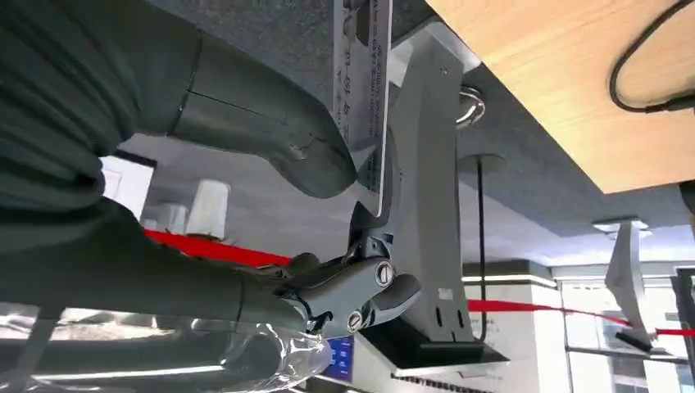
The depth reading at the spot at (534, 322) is 4.3 m.
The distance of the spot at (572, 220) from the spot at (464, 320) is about 2.6 m.
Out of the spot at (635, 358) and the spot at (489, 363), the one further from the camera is the spot at (635, 358).
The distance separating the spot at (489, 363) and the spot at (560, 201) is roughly 2.0 m.
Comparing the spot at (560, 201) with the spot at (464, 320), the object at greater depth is the spot at (560, 201).
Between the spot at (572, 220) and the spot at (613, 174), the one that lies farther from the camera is the spot at (572, 220).
